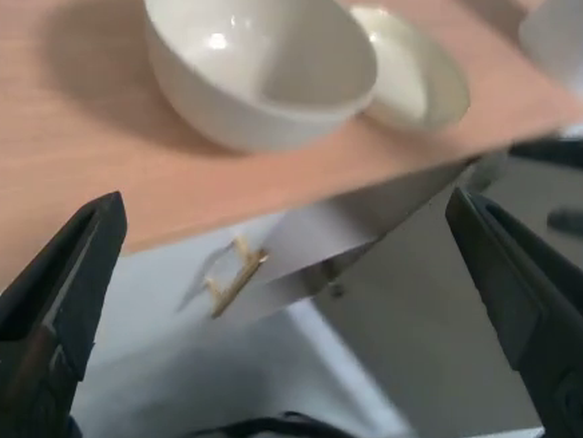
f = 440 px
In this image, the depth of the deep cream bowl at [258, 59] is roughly 31.3 centimeters.
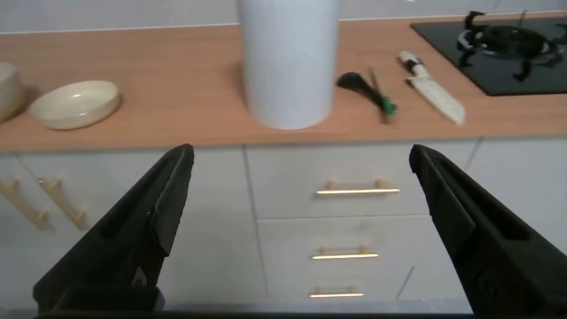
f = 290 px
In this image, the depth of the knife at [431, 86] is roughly 50.5 centimeters.
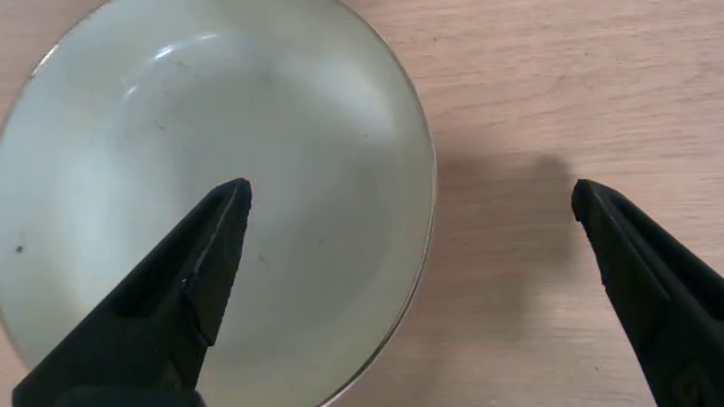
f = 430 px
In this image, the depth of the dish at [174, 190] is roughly 16.8 centimeters.
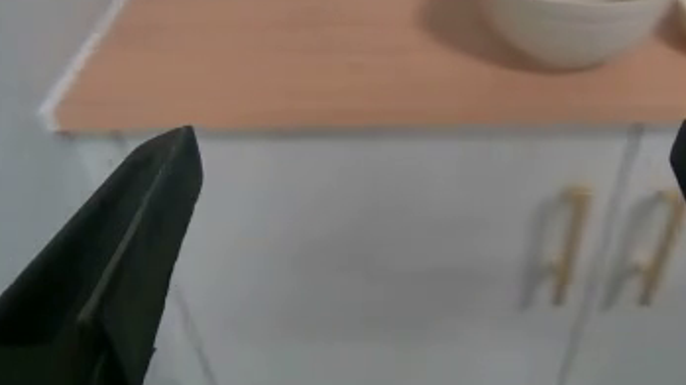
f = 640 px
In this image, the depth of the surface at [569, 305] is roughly 58.8 centimeters.
